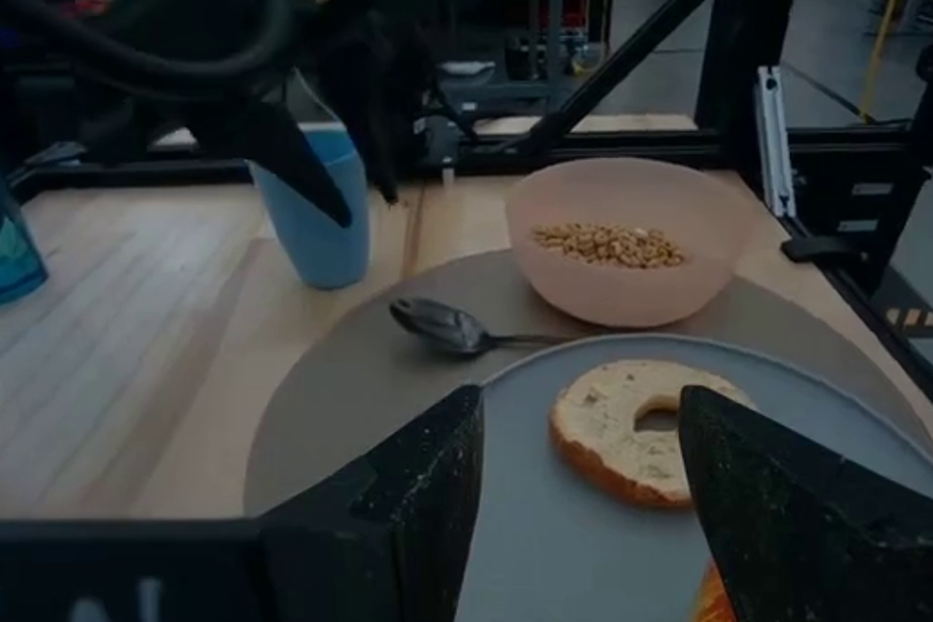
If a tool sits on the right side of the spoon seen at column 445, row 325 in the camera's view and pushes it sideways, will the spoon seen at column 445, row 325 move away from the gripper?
yes
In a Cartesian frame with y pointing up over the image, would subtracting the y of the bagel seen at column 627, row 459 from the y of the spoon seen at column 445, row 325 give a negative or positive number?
positive
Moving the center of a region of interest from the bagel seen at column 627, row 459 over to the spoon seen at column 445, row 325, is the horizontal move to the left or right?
left
